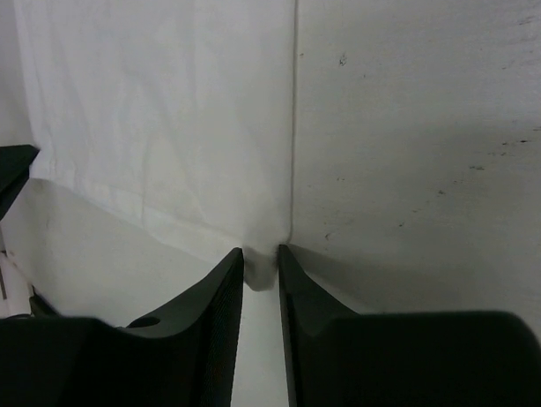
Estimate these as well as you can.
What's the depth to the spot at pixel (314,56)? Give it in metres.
0.123 metres
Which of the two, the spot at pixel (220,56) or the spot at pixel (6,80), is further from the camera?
The spot at pixel (6,80)
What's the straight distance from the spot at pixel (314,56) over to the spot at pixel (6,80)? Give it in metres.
0.423 metres
